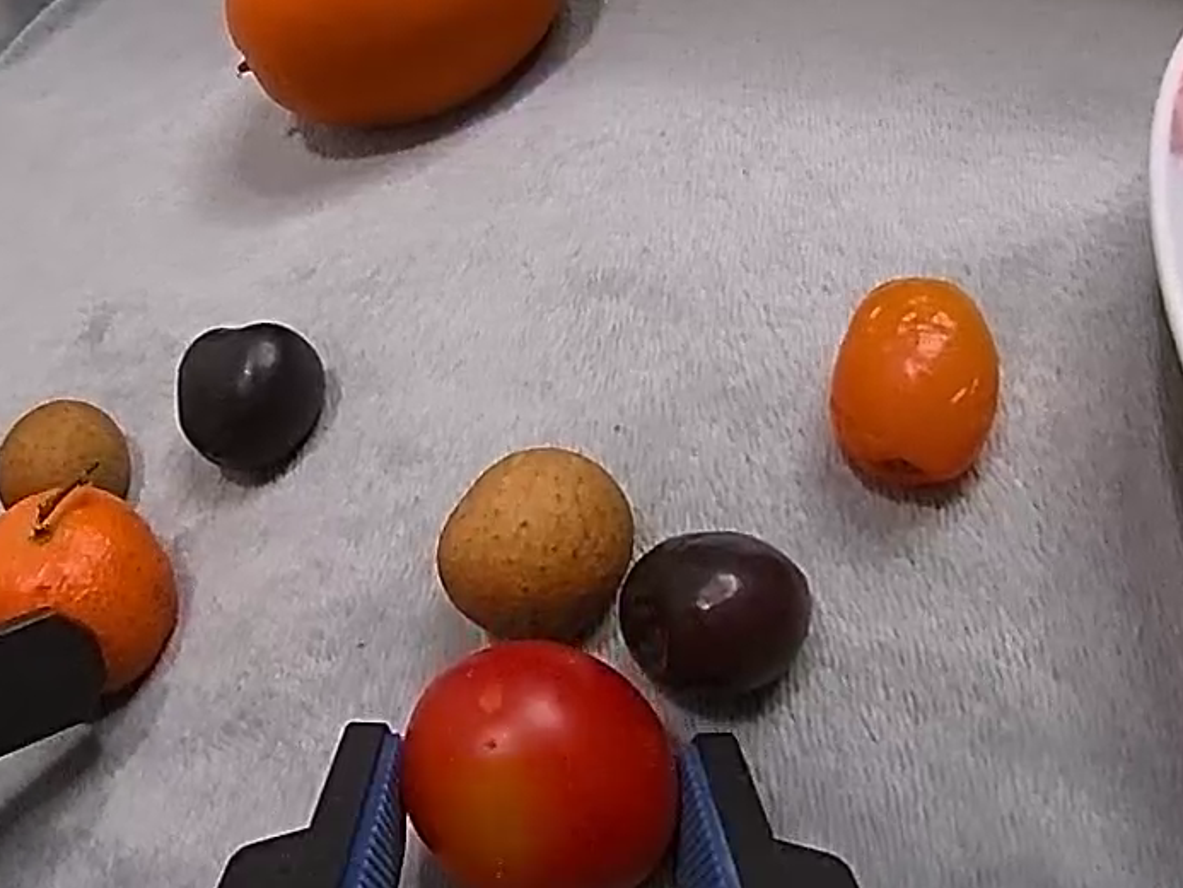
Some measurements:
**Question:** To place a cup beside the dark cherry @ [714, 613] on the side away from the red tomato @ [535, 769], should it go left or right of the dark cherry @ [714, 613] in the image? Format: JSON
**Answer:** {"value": "right"}

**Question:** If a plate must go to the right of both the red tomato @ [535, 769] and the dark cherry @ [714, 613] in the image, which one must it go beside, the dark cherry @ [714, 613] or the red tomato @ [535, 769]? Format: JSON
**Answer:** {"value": "the dark cherry"}

